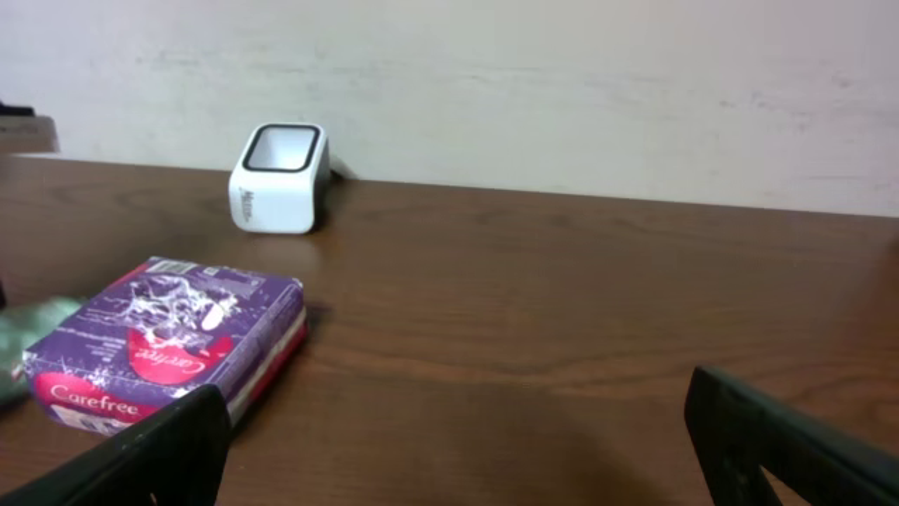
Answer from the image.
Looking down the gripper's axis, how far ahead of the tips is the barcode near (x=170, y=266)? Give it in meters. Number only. 0.214
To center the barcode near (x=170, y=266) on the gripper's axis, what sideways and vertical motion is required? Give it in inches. 7.7 left, 2.8 down
